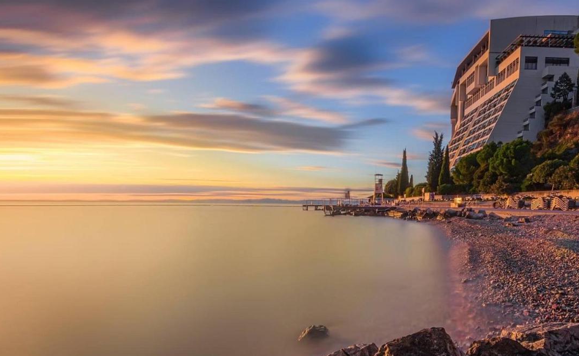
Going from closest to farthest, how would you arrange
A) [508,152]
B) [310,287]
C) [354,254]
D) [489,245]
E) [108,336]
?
[108,336]
[310,287]
[489,245]
[354,254]
[508,152]

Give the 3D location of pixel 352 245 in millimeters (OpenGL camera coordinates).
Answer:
(4244, -4559, -26516)

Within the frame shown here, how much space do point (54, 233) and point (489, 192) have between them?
49.7 meters

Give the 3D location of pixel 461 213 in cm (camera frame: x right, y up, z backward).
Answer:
(1574, -331, -3647)

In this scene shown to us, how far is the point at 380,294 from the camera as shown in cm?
1226

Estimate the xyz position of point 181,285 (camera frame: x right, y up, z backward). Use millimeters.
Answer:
(-4213, -4176, -15227)

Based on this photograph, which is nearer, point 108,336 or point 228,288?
point 108,336

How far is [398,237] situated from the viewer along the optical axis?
2962cm

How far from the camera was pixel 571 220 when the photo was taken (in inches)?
854

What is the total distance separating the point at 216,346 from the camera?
8.44 meters

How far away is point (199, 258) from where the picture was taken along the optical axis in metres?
22.7

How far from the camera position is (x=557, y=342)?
5546mm

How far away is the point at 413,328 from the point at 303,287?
581 centimetres

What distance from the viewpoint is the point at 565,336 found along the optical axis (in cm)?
563

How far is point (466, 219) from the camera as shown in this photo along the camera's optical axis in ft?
111

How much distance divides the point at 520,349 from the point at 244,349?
5.57 m

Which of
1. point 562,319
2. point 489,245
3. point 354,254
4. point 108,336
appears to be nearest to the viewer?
point 562,319

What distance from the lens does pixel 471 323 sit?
8.32m

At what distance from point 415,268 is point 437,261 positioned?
59.0 inches

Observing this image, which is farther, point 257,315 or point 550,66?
point 550,66

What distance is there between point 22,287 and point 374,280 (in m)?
13.7

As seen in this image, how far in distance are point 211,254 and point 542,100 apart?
68433 millimetres

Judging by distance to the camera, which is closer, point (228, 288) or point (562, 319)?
point (562, 319)
